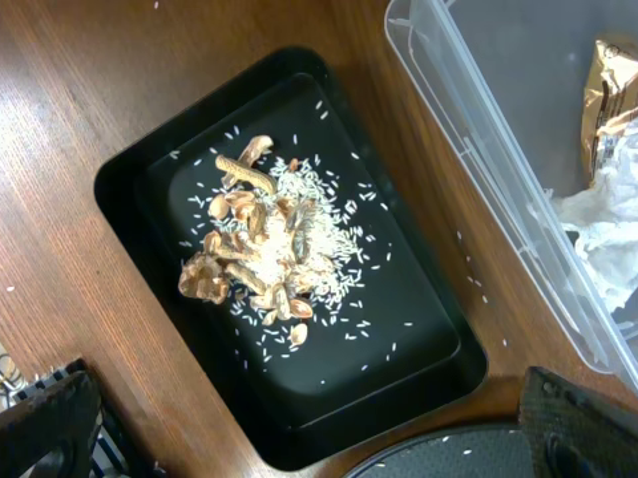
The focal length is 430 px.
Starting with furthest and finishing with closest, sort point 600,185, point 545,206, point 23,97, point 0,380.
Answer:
point 0,380, point 23,97, point 600,185, point 545,206

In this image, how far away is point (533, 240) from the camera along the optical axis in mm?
314

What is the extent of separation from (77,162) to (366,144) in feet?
0.755

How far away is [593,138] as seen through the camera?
28.9 cm

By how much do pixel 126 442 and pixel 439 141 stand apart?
1.205 ft

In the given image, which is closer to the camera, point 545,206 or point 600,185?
point 545,206

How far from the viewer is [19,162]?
1.134ft

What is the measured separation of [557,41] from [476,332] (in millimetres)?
218

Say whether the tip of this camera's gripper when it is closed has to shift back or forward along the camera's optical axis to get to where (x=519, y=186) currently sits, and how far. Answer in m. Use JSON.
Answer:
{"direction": "forward", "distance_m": 0.152}

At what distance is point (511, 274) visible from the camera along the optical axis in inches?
13.01

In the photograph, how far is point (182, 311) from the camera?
1.121 ft

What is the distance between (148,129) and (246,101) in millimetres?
82

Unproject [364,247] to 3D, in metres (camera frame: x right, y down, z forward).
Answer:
(0.035, 0.007, 0.334)

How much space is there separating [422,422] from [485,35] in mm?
301

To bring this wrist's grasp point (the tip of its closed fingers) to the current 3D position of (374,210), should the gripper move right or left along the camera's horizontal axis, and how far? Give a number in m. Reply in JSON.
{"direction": "right", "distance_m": 0.044}

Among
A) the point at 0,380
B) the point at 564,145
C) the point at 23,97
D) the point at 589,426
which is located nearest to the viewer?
the point at 589,426

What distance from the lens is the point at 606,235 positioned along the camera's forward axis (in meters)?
0.258

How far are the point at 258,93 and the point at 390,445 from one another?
0.996ft

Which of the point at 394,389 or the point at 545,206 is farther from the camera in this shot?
the point at 394,389

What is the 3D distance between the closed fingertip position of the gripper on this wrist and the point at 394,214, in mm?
244

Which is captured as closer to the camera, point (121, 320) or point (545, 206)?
point (545, 206)

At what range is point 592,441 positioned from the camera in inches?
2.87

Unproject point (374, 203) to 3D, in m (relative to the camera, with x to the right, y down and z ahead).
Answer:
(0.041, -0.026, 0.326)

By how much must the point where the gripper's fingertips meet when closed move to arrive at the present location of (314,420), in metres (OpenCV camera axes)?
(-0.002, 0.121, 0.271)

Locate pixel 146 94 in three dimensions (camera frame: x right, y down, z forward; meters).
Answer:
(-0.132, -0.110, 0.327)

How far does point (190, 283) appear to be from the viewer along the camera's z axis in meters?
0.329

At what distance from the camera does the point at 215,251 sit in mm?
335
